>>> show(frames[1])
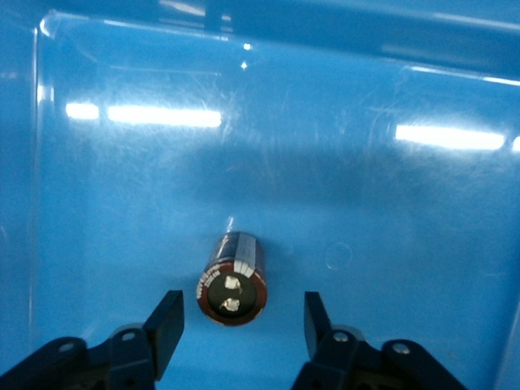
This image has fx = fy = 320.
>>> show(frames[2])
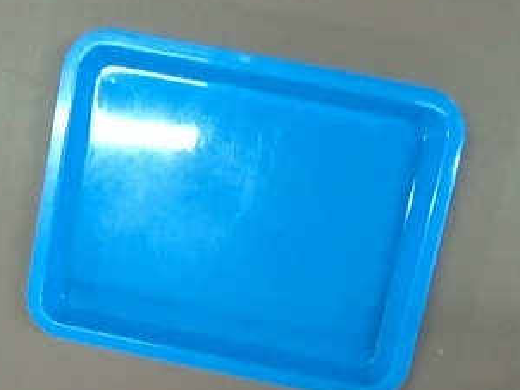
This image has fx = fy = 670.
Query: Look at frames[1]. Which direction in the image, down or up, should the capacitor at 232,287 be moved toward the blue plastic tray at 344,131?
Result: up
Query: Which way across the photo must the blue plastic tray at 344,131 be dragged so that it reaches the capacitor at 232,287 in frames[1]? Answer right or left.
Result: left
